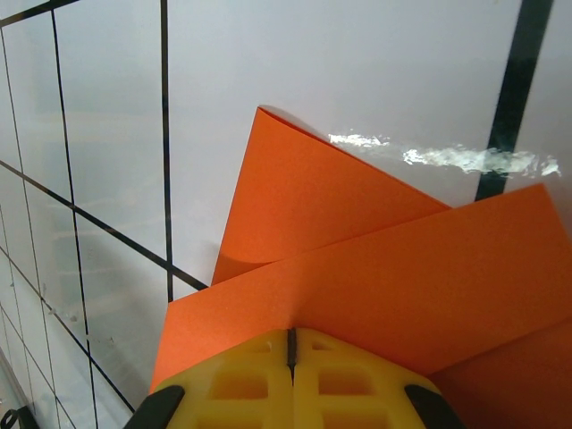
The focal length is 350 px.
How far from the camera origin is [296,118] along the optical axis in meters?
0.082

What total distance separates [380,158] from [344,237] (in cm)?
1.9

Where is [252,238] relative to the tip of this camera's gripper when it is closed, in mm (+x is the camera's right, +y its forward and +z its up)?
(-11, 5, 29)

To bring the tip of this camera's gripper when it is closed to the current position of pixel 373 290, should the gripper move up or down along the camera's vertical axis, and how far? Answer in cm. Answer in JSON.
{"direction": "up", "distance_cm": 1.9}

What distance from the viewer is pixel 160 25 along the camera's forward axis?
0.111m

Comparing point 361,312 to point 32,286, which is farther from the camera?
point 32,286

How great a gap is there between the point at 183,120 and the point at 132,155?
0.039 meters

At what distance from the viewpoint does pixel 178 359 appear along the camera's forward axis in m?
0.136

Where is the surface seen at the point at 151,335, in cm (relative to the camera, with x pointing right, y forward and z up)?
(-6.0, 15.7, -5.2)

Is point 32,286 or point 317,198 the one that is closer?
point 317,198

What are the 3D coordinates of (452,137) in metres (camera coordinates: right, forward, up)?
(0.029, 0.061, 0.014)

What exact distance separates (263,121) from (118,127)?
0.084 meters

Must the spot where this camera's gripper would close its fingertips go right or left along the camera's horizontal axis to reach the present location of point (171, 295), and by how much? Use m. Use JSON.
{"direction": "left", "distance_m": 0.047}

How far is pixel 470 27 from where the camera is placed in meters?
0.056

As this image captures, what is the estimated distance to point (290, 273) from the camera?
89 millimetres

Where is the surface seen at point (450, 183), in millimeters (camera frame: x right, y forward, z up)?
(29, 62, 6)

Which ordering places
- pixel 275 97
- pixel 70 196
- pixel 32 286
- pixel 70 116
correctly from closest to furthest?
pixel 275 97 → pixel 70 116 → pixel 70 196 → pixel 32 286

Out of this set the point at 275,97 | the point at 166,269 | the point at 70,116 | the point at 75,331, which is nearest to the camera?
the point at 275,97

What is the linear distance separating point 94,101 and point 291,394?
0.150 m

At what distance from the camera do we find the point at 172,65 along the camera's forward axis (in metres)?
0.111

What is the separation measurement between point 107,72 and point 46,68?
7.4 centimetres

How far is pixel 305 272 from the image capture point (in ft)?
0.283

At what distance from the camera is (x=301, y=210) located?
85mm

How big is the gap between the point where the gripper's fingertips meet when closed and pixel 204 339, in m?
0.045

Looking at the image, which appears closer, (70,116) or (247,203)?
(247,203)

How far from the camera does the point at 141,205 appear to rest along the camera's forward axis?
14.1 cm

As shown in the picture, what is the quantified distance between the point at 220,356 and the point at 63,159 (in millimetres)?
173
